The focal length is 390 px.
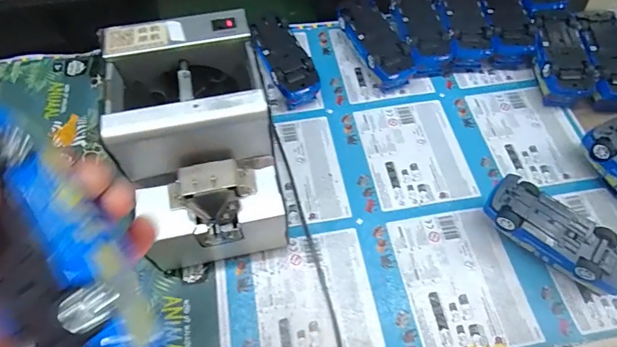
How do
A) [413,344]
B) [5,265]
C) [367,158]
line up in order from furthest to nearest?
1. [367,158]
2. [413,344]
3. [5,265]

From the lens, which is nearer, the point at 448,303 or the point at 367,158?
the point at 448,303

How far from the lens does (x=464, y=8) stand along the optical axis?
0.511 m

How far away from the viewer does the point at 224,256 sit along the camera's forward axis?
0.378 meters

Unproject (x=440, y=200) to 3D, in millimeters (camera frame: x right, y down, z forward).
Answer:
(140, 28, 416)

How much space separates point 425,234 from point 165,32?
1.008 feet

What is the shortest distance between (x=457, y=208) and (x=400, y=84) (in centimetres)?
16.9

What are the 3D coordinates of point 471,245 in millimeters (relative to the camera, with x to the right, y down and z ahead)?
(162, 72, 391)

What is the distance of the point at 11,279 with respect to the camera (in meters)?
0.154

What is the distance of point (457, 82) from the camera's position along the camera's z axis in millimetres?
498

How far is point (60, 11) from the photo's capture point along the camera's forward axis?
1.491ft

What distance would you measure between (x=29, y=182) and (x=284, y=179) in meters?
0.282

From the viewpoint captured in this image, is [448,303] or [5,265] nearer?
[5,265]

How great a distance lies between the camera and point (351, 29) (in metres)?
0.490

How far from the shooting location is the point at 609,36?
0.486 m

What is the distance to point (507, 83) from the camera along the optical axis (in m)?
0.503

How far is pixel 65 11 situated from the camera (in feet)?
1.502

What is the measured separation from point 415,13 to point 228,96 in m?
0.327

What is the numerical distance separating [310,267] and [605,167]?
0.320 m

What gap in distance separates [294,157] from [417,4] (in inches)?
10.47

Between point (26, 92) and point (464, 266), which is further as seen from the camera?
point (26, 92)

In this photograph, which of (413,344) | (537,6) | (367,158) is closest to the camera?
(413,344)

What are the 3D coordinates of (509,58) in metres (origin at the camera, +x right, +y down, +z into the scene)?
(0.248, -0.143, 0.491)
